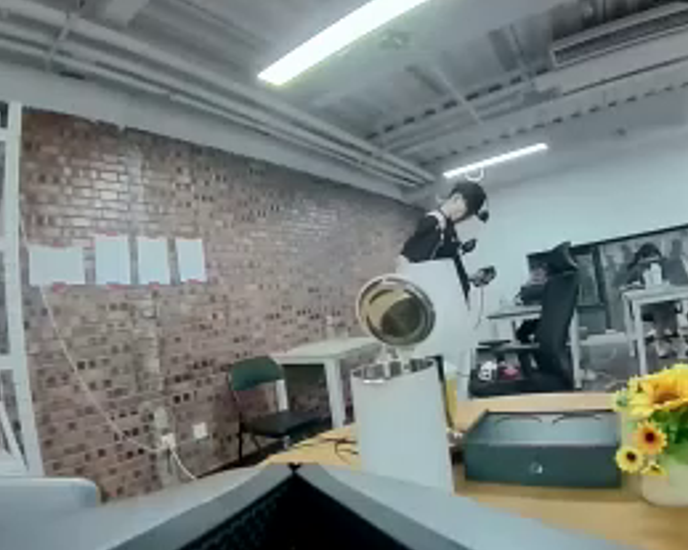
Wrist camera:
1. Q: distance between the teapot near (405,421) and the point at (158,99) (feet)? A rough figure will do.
About 9 ft.
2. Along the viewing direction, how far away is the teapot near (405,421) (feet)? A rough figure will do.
It's roughly 2 ft from the lens.
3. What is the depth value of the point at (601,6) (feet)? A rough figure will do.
That's 8 ft.
